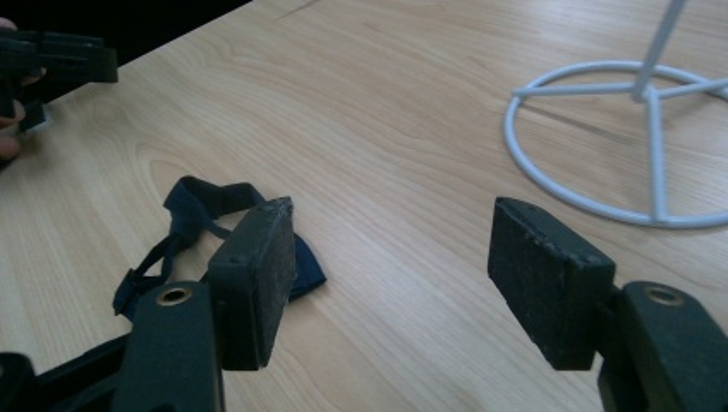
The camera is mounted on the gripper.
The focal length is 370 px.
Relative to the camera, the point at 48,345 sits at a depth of 7 inches.
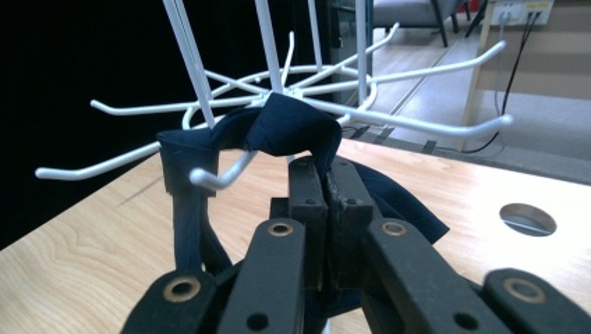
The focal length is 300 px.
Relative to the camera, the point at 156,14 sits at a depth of 42 inches.
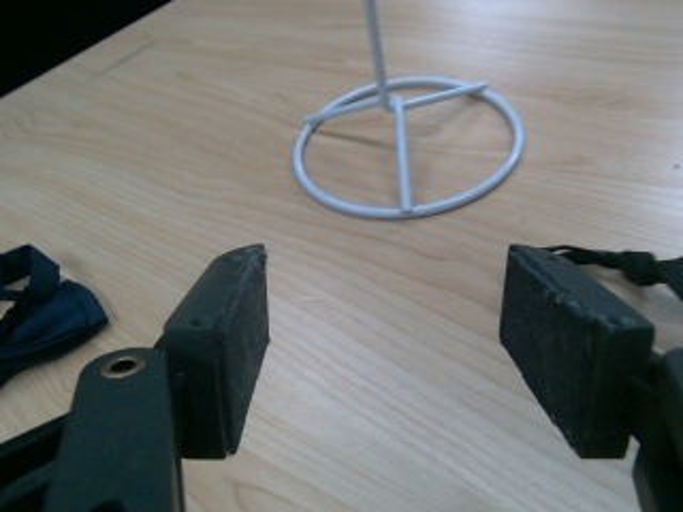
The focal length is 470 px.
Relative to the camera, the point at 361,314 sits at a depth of 8 inches.
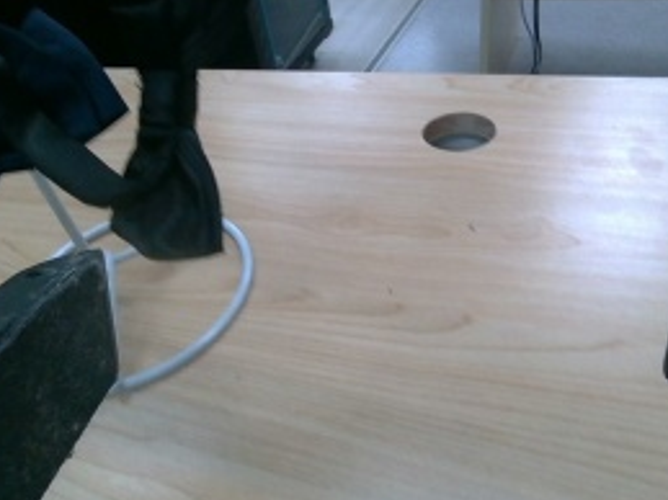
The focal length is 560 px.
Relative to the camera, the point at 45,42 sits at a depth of 7 inches.
